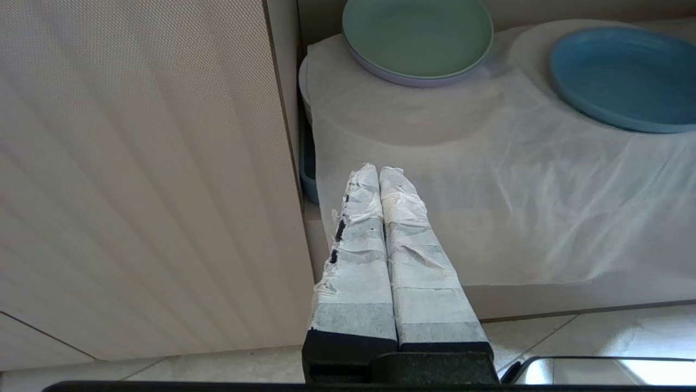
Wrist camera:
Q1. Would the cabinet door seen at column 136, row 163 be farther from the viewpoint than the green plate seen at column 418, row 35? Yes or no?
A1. No.

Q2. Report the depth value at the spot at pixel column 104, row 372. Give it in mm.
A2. 665mm.

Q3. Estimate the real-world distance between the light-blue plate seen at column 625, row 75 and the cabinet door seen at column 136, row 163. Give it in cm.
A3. 56.1cm.

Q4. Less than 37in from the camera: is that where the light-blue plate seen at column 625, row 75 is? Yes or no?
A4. Yes.

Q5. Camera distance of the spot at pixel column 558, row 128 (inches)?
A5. 15.6in.

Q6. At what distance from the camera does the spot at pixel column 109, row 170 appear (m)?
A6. 0.277m.

